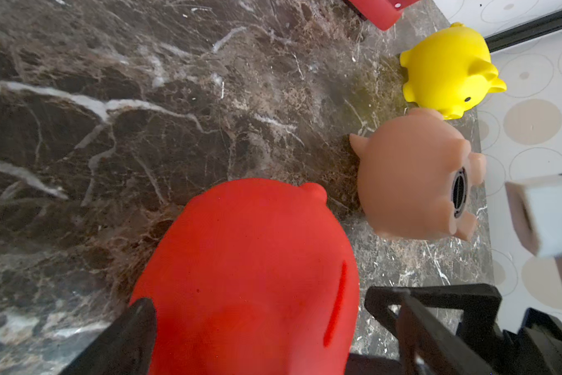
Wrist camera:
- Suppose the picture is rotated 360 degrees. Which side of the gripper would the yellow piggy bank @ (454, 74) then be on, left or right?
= right
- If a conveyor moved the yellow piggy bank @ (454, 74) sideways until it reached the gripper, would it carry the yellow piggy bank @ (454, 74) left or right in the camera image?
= left
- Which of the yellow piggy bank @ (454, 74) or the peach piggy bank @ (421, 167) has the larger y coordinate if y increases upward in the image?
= the yellow piggy bank
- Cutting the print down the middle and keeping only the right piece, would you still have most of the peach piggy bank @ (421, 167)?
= yes
